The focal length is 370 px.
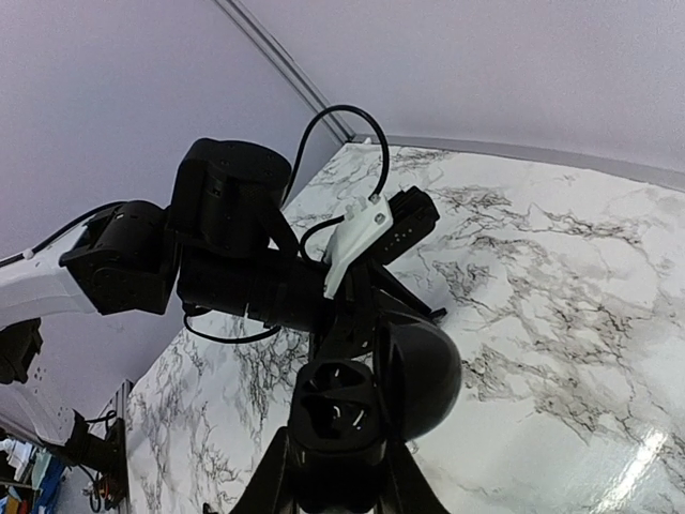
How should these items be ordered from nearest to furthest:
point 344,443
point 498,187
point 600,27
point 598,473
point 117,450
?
point 344,443
point 598,473
point 600,27
point 498,187
point 117,450

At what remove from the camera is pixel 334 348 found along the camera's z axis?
0.259 m

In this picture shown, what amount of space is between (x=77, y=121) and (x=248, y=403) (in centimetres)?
57.1

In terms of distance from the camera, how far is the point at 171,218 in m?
0.221

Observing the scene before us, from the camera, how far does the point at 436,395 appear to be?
0.265ft

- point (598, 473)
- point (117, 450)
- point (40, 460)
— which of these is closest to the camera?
point (598, 473)

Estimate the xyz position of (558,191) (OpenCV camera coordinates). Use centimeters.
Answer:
(21.9, -6.2, 31.1)

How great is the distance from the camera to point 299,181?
0.763 meters

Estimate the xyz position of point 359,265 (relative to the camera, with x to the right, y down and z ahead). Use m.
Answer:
(0.018, 0.007, 0.256)

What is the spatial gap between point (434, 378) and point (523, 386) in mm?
196

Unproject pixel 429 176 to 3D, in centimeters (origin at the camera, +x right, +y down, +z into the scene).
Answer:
(12.6, -10.2, 46.5)

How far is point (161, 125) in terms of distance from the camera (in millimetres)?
610

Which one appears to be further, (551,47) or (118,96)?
(118,96)

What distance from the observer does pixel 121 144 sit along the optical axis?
23.00 inches

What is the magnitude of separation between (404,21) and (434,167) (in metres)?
0.193

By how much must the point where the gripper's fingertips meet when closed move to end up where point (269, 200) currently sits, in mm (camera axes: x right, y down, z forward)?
(-39, -84, 124)

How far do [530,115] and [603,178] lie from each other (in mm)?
117

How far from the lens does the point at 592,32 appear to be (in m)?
0.212

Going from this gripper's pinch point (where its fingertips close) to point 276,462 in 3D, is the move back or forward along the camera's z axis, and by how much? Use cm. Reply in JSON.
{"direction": "back", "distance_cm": 2.4}

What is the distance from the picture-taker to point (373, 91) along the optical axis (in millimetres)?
562

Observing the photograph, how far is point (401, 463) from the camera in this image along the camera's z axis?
0.221 feet

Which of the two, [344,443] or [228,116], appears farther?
[228,116]

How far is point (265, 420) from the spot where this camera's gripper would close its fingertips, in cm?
31.4

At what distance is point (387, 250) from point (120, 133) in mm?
585

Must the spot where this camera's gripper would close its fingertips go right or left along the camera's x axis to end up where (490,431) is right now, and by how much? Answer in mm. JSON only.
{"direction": "right", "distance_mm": 109}

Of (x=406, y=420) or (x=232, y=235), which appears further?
(x=232, y=235)

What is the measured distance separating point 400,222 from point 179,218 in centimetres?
14.3
